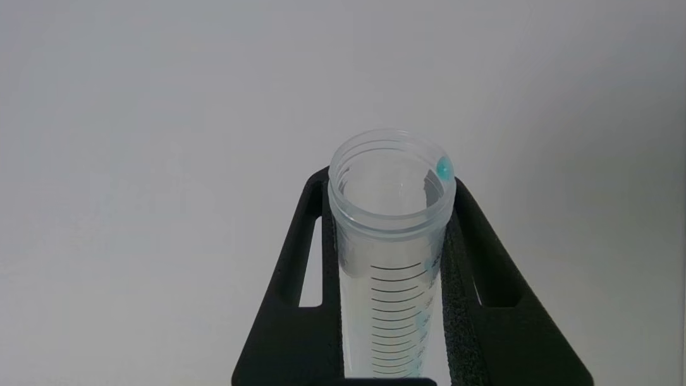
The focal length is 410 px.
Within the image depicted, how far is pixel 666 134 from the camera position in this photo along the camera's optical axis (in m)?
0.327

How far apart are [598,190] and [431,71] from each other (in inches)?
6.49

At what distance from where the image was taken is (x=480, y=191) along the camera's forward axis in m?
0.323

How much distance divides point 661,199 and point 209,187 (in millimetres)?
365

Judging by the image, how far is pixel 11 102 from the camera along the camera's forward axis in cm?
33.5

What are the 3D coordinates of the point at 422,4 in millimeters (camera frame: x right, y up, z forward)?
(66, 158, 339)

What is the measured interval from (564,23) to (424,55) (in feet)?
0.397

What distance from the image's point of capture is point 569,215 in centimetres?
32.0

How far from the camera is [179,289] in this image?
12.99 inches

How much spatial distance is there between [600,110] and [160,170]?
0.362 metres

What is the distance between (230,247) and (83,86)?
179mm

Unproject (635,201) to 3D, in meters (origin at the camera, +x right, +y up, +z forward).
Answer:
(0.235, -0.007, 0.321)

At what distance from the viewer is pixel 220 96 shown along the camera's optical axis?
334 millimetres

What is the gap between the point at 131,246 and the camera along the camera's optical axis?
33.4 centimetres

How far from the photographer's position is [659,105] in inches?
12.96

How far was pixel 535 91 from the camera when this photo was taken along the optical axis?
33.2 centimetres

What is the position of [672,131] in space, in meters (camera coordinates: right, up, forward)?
(0.270, 0.051, 0.327)

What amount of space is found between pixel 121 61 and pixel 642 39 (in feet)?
1.415
